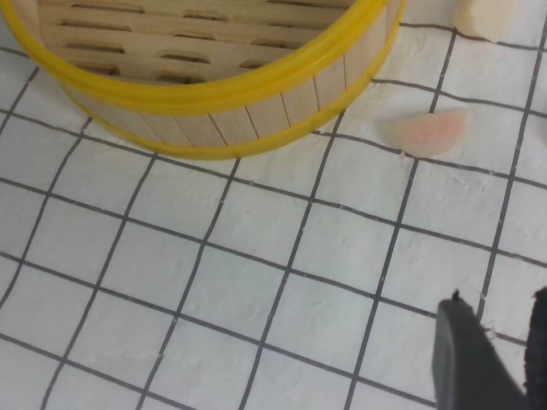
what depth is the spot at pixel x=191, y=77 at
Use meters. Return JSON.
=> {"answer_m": 0.289}
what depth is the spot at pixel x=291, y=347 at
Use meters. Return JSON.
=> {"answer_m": 0.257}
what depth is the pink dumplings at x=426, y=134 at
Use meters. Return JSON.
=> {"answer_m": 0.267}
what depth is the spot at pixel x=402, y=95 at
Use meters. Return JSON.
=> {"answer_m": 0.294}
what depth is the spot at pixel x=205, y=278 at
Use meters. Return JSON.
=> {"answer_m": 0.277}
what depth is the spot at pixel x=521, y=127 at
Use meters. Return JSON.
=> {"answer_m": 0.276}
